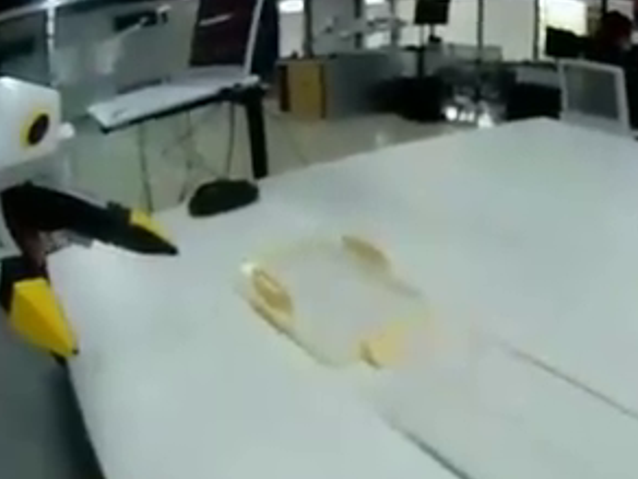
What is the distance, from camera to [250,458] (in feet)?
0.79

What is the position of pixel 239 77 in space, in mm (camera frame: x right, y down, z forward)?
(-138, -265, 727)

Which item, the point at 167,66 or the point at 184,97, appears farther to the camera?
the point at 167,66

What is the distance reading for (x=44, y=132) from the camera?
0.883 feet

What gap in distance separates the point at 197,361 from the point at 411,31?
5.49 m

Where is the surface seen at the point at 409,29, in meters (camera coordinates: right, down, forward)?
(0.979, -2.512, 5.054)

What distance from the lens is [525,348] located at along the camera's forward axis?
0.30 metres

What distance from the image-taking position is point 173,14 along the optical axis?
4.92m

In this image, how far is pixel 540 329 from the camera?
12.62 inches

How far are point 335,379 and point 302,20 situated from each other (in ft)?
19.25

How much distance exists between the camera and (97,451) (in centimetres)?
25.1

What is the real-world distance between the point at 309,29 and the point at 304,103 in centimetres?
116.9

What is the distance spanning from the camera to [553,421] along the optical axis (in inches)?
9.30

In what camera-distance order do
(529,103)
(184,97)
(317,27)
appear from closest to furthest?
(184,97) → (529,103) → (317,27)

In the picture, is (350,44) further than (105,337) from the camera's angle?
Yes

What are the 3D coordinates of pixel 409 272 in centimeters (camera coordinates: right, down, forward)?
(8.3, 3.0, 41.8)

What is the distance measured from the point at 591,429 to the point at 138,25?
231.10 inches

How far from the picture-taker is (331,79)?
476.8 centimetres

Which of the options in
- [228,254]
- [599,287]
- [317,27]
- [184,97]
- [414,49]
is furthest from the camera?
[317,27]

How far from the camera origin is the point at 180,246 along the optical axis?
1.709 feet

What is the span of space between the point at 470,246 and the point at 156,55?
5.45 m

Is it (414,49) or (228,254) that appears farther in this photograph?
(414,49)

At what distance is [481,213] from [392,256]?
16.2cm
